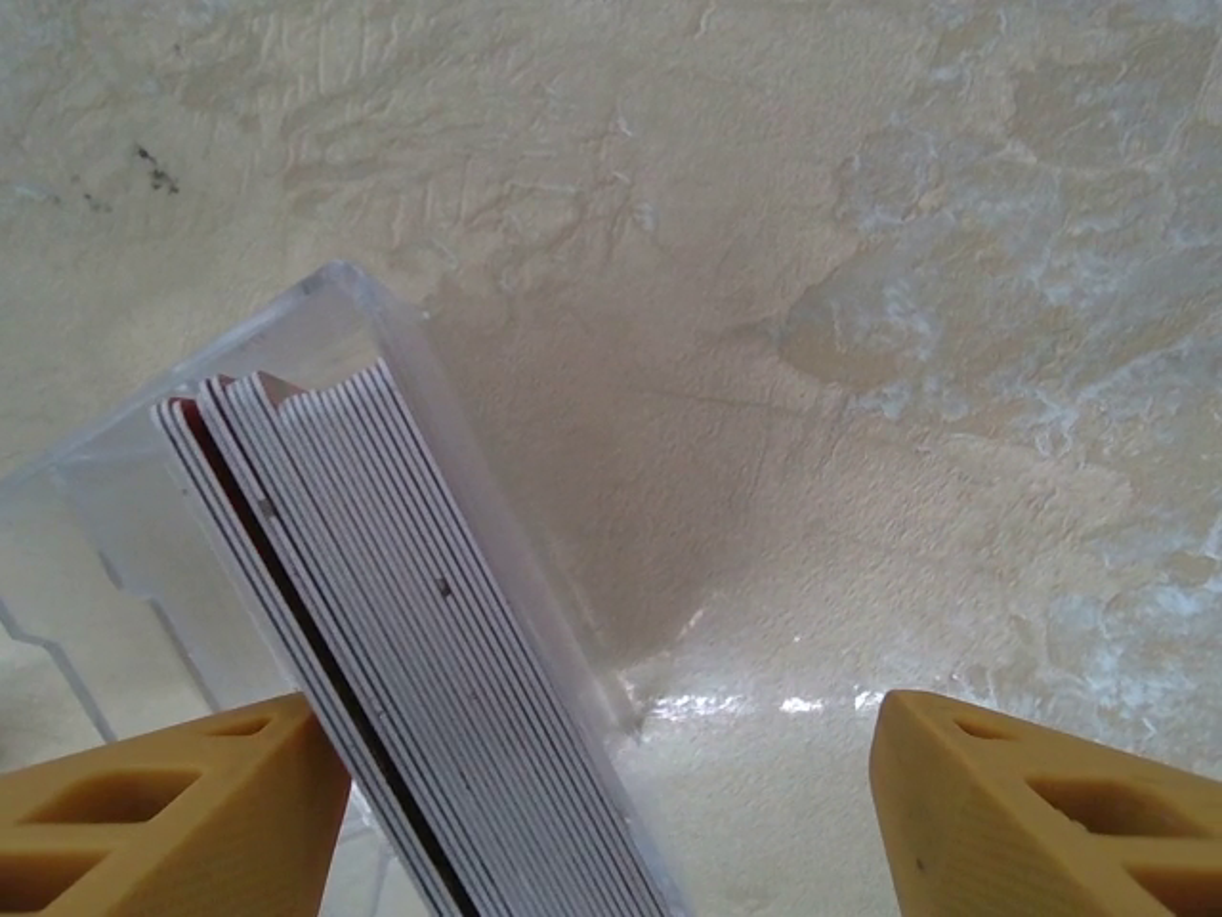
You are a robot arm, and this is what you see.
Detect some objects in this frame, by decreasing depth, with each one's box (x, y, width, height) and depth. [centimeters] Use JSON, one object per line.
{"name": "clear plastic box", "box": [0, 262, 428, 655], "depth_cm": 18.3}
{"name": "white card", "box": [349, 373, 298, 540], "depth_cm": 8.1}
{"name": "white card", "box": [357, 365, 307, 548], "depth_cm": 8.0}
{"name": "white card", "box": [319, 386, 237, 521], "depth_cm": 7.4}
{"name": "white card", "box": [229, 380, 277, 533], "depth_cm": 7.4}

